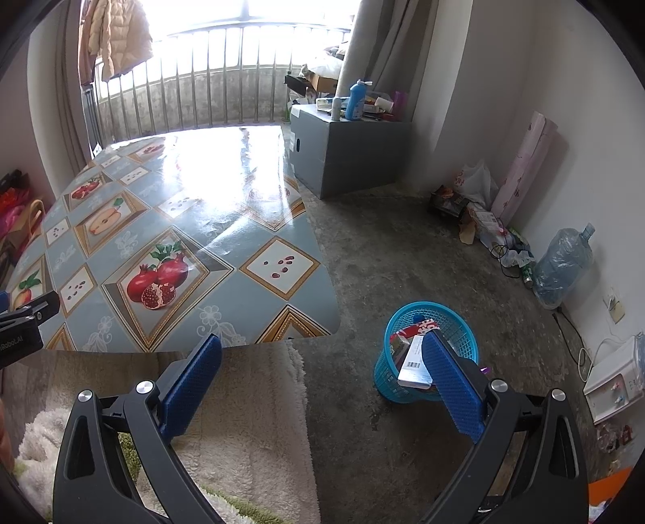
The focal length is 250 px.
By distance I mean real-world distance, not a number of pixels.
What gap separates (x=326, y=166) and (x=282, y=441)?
3.548 feet

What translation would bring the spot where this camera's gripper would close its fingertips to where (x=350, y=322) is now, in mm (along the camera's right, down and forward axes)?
(93, 135, 629)

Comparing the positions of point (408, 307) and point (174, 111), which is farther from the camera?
point (174, 111)

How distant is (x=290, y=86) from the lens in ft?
5.02

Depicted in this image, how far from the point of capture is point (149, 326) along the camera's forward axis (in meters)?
0.20

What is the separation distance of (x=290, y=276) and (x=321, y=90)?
1.61 meters

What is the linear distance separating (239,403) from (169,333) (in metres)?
0.10

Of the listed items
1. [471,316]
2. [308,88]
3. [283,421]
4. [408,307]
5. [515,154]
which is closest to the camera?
[283,421]

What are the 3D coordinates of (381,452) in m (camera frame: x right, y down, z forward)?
(0.159, 0.479, 0.497)

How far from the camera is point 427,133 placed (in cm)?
115.6

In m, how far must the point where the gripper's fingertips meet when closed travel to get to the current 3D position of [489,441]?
0.10

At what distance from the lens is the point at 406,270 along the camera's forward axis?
0.94 metres

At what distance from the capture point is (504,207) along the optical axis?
3.858 feet

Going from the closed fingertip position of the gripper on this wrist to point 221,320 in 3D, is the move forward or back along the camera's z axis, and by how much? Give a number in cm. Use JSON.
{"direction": "forward", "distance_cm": 9.0}

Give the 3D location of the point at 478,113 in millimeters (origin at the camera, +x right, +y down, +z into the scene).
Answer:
(931, -905, 1036)

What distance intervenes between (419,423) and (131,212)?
82.0cm

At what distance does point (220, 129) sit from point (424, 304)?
2.320ft

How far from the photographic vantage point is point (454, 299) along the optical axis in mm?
863

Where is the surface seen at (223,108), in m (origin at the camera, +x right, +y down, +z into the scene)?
(-0.927, -1.529, 1.913)

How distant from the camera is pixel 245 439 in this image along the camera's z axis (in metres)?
0.20

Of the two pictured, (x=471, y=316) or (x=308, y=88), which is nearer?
(x=471, y=316)

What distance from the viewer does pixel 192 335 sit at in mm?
204

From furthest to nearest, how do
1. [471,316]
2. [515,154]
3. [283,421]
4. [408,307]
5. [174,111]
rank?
[174,111] → [515,154] → [471,316] → [408,307] → [283,421]

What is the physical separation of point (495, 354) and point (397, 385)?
515 millimetres

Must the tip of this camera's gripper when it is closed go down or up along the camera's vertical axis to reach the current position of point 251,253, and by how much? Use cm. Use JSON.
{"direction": "up", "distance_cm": 5.2}

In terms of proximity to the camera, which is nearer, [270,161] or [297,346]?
[270,161]

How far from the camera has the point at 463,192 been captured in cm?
130.9
